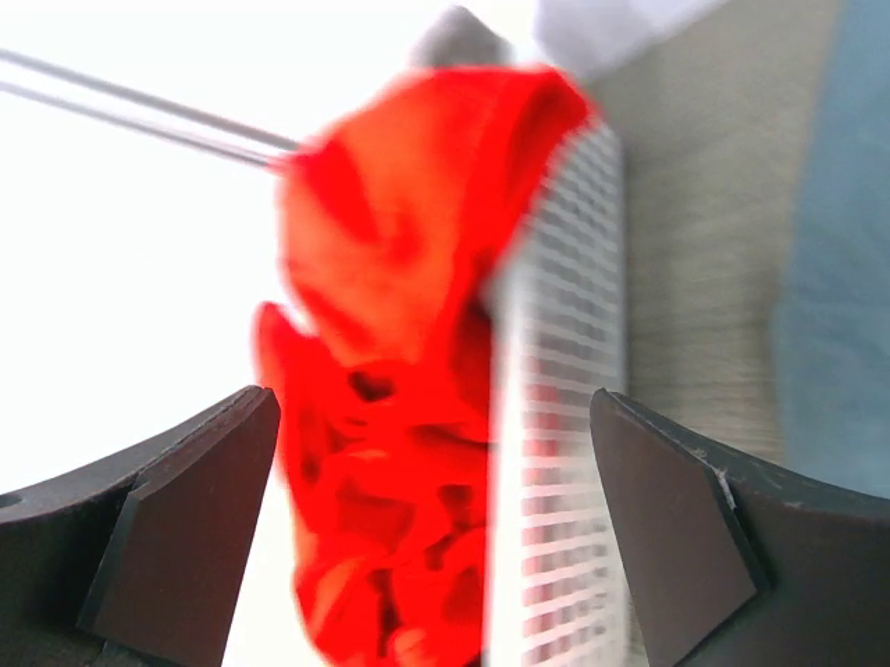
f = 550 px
In this wrist-cam shot, is the cloth seen at (x=403, y=207) on the left or the right side of the fingers? Tell me briefly.
=> The cloth seen at (x=403, y=207)? left.
Looking at this photo, what's the depth of the cloth seen at (x=403, y=207)? Answer in a sentence.
=> The cloth seen at (x=403, y=207) sits about 0.182 m away.
Is the white basket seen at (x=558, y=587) leftwards compared to the claw?
=> no
